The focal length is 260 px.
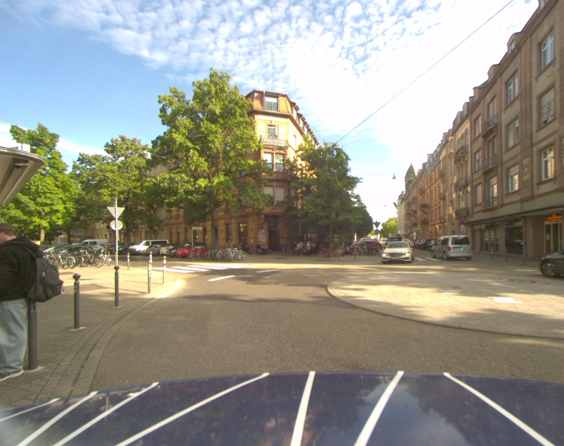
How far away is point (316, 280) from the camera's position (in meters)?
10.3

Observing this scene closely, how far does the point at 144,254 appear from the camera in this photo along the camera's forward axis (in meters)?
33.5

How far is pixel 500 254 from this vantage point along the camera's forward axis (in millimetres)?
20096

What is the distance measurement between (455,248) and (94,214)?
43723 mm

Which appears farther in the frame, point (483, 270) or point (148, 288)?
point (483, 270)

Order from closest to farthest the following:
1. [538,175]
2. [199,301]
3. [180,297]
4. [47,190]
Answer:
[199,301] → [180,297] → [538,175] → [47,190]

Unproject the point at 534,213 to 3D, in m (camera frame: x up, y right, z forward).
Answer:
(0.60, 15.18, 14.03)

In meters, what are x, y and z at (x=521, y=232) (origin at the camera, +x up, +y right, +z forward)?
(-0.72, 18.19, 17.78)

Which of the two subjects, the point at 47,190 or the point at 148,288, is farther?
the point at 47,190

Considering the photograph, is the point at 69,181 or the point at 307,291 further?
the point at 69,181

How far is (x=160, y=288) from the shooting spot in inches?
376

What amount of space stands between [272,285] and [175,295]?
3.09 metres

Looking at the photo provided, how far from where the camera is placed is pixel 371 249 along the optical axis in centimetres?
2522

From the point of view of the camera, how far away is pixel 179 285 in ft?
33.2

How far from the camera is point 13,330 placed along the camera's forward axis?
3.21 metres

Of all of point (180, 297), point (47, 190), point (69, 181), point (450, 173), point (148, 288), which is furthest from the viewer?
point (450, 173)

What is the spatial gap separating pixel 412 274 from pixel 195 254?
61.6ft

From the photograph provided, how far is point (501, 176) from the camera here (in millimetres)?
20289

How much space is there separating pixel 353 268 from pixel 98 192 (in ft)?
116

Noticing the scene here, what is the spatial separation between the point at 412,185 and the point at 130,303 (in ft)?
255

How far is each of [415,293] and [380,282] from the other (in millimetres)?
2025

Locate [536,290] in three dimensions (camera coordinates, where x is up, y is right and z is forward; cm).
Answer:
(-192, 739, 663)

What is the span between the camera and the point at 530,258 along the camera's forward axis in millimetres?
15821
